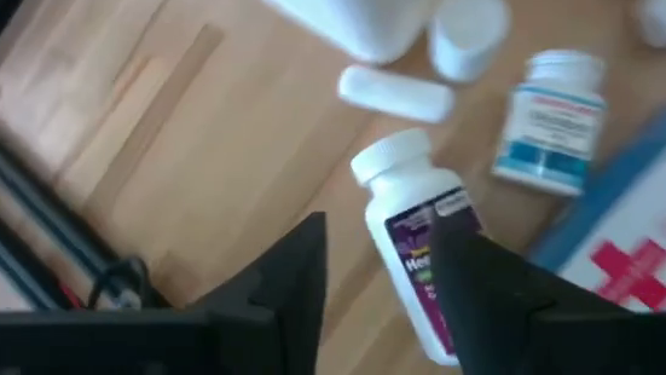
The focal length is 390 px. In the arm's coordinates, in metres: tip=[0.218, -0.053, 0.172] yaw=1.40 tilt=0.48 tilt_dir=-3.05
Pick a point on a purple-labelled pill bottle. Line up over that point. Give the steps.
Purple-labelled pill bottle: at (418, 241)
Spot straight below the gripper: (388, 218)
Gap right in the image ≈ 0.016 m
Gap up in the image ≈ -0.012 m
Image right, in the arm's axes = (cos(yaw), sin(yaw)) = (cos(1.40), sin(1.40)) = (0.170, 0.985)
Image up, in the arm's axes = (-sin(yaw), cos(yaw)) = (-0.985, 0.170)
Move = gap right × image right + gap up × image up = 0.016 × (0.170, 0.985) + (-0.012) × (-0.985, 0.170) = (0.015, 0.014) m
New position = tip + move = (0.218, -0.053) + (0.015, 0.014) = (0.233, -0.039) m
Distance to move = √(0.015² + 0.014²) = 0.021 m
Lined up before moving (within 0.02 m)? 0.021 ≥ 0.02, so no
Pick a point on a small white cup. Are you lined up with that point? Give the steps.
Small white cup: at (470, 29)
Spot straight below the gripper: (388, 218)
Gap right in the image ≈ 0.046 m
Gap up in the image ≈ 0.102 m
Image right, in the arm's axes = (cos(yaw), sin(yaw)) = (cos(1.40), sin(1.40)) = (0.170, 0.985)
Image up, in the arm's axes = (-sin(yaw), cos(yaw)) = (-0.985, 0.170)
Move = gap right × image right + gap up × image up = 0.046 × (0.170, 0.985) + 0.102 × (-0.985, 0.170) = (-0.093, 0.063) m
New position = tip + move = (0.218, -0.053) + (-0.093, 0.063) = (0.125, 0.010) m
Distance to move = √((-0.093)² + 0.063²) = 0.112 m
Lined up (within 0.02 m)? 0.112 ≥ 0.02, so no
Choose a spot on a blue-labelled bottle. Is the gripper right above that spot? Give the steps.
Blue-labelled bottle: at (548, 121)
Spot straight below the gripper: (388, 218)
Gap right in the image ≈ 0.094 m
Gap up in the image ≈ 0.056 m
Image right, in the arm's axes = (cos(yaw), sin(yaw)) = (cos(1.40), sin(1.40)) = (0.170, 0.985)
Image up, in the arm's axes = (-sin(yaw), cos(yaw)) = (-0.985, 0.170)
Move = gap right × image right + gap up × image up = 0.094 × (0.170, 0.985) + 0.056 × (-0.985, 0.170) = (-0.039, 0.102) m
New position = tip + move = (0.218, -0.053) + (-0.039, 0.102) = (0.179, 0.049) m
Distance to move = √((-0.039)² + 0.102²) = 0.109 m
Lined up (within 0.02 m)? 0.109 ≥ 0.02, so no
